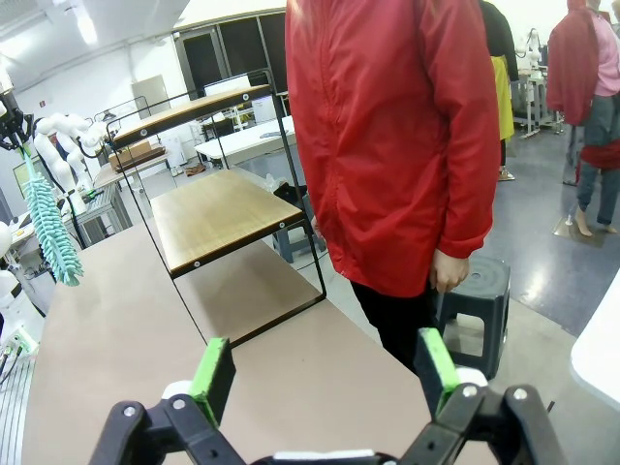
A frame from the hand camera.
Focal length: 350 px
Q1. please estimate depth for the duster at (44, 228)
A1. 617 millimetres

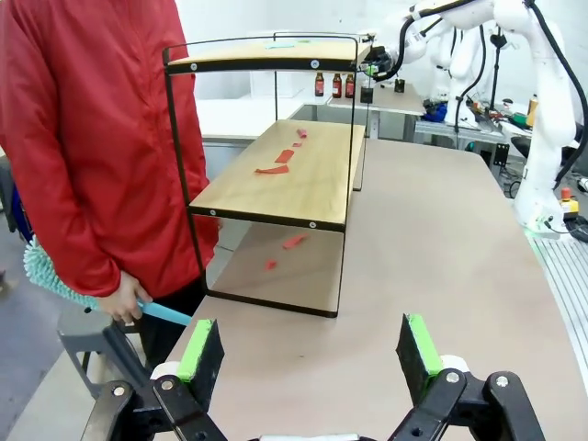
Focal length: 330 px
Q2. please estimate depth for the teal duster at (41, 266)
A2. 533 millimetres

